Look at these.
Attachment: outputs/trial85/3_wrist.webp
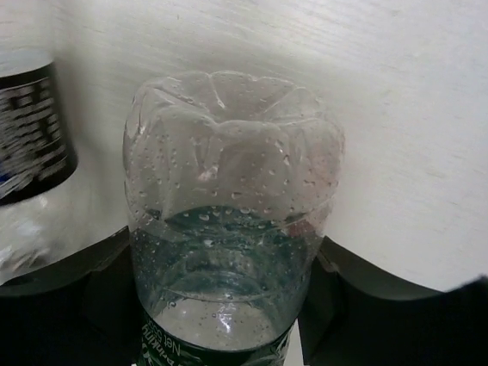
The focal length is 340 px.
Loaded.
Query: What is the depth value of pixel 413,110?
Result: I'd estimate 14.9 centimetres.
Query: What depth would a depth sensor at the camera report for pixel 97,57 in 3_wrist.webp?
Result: Approximately 13.8 centimetres.
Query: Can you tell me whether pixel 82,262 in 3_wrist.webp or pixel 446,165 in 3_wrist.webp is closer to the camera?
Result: The nearer one is pixel 82,262 in 3_wrist.webp.
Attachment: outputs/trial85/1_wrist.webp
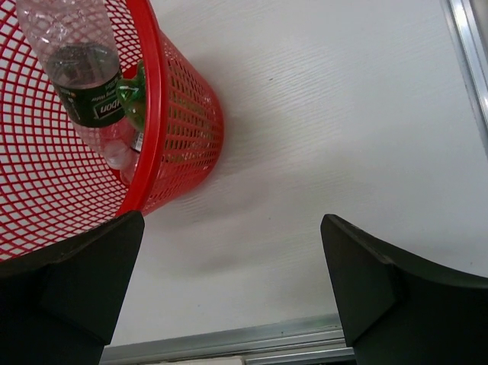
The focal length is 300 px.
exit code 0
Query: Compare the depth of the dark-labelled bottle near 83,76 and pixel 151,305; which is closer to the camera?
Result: The dark-labelled bottle near 83,76, I think.
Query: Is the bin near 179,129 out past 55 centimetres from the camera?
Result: no
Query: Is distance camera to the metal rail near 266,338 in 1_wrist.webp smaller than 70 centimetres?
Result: yes
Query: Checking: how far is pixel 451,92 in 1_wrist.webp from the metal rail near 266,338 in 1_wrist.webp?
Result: Around 37.5 centimetres, point to point.
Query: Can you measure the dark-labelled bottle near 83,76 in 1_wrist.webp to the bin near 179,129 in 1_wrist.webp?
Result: Estimated: 11.1 centimetres.
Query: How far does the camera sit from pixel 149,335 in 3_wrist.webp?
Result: Approximately 10.0 centimetres.
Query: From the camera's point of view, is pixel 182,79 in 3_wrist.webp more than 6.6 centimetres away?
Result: yes
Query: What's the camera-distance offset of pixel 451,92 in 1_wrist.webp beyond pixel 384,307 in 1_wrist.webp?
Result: Approximately 23.0 centimetres.
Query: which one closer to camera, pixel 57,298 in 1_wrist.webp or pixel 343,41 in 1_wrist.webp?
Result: It's pixel 57,298 in 1_wrist.webp.
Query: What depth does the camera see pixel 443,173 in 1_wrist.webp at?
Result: The camera is 32.0 centimetres from pixel 443,173 in 1_wrist.webp.
